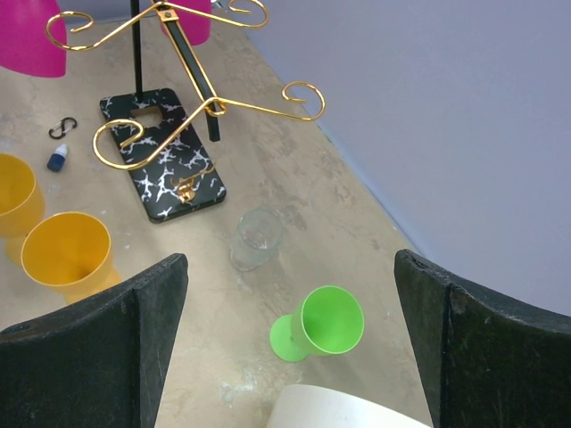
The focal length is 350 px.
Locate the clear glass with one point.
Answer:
(257,236)

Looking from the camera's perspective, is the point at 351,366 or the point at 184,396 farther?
the point at 351,366

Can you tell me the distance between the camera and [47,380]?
0.065 meters

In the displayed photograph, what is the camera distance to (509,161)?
0.540 metres

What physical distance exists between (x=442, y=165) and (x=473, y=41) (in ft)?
0.667

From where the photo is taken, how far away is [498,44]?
0.488m

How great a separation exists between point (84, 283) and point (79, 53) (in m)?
0.540

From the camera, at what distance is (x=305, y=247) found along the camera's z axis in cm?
65.2

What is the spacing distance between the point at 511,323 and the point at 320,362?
540 millimetres

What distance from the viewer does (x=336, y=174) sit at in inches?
29.72

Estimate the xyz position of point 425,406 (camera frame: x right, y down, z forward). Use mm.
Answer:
(228, 320, 590)

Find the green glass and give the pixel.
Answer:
[326, 324]

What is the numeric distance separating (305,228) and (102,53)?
21.27 inches

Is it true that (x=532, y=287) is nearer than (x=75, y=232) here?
No

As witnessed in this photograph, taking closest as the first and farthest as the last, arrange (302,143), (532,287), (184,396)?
(184,396)
(532,287)
(302,143)

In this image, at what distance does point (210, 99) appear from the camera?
368mm

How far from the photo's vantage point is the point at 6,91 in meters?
0.600

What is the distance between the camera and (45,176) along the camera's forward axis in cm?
55.7

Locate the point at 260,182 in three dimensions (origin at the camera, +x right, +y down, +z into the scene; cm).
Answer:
(-6.0, -7.1, 68.4)
